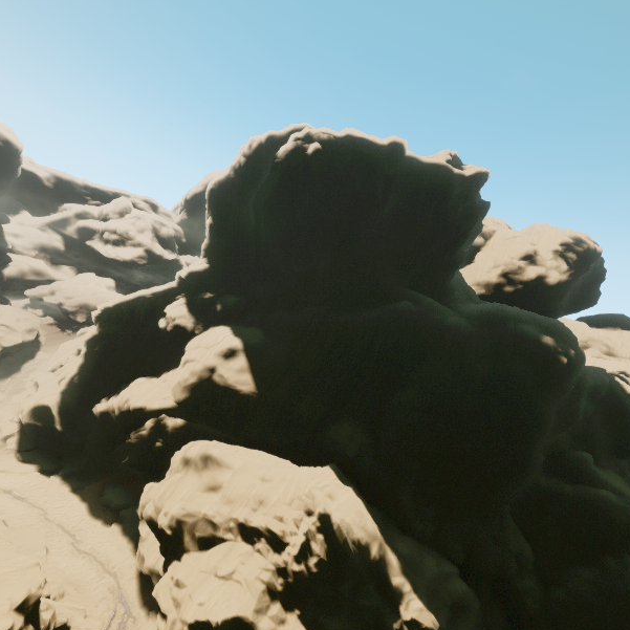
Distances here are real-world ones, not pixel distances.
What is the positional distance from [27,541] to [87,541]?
4.16 m

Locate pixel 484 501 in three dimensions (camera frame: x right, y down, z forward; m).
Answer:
(14.45, 15.81, 28.49)

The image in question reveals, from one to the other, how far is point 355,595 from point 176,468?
13.6 meters

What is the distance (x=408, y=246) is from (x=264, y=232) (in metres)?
18.3

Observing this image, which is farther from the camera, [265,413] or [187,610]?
[265,413]

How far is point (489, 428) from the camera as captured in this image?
27.7 metres

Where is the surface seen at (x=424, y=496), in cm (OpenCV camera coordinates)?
(935, 1549, 2874)

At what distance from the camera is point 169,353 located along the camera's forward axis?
38033mm

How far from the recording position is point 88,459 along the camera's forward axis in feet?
117

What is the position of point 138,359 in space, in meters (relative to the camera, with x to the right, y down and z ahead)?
(-19.92, 4.92, 38.01)

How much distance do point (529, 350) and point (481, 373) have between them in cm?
488

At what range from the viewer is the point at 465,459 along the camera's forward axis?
28.1 meters

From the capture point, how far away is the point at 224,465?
22.8 m

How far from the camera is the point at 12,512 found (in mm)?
27943

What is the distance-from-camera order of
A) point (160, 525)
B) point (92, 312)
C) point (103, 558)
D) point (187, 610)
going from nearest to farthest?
point (187, 610) → point (160, 525) → point (103, 558) → point (92, 312)

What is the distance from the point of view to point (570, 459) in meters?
33.5

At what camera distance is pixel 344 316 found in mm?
38400

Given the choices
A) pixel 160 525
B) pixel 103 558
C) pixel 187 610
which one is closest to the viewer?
pixel 187 610

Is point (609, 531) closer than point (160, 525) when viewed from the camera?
No

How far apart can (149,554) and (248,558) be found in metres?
9.81

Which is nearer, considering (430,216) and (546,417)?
(546,417)

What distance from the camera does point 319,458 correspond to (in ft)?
100

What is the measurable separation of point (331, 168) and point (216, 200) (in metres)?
14.8
